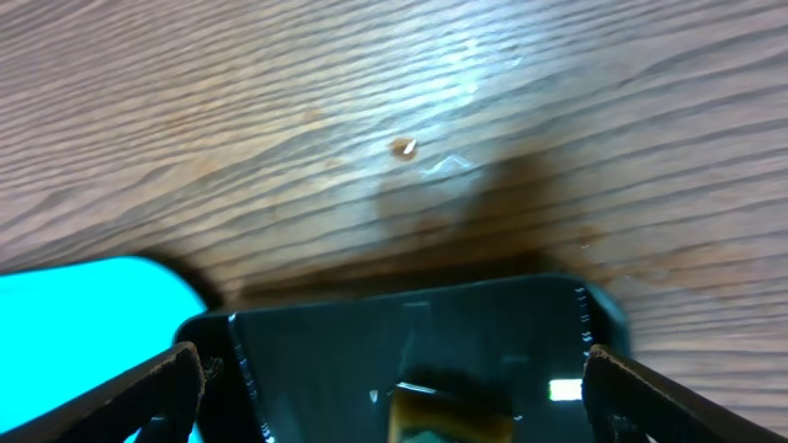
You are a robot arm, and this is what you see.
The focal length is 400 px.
Pointing the TCP at the sponge at <450, 412> means moving it in the image down.
Relative to my fingers, the sponge at <450, 412> is on my right.
Horizontally, the turquoise tray at <85, 307> is offset from the gripper to the left.
To be in line with the black tray at <319, 357>, the fingertips should slide 37 mm to the left.
The estimated depth of the sponge at <450, 412> from the camera is 185 mm.
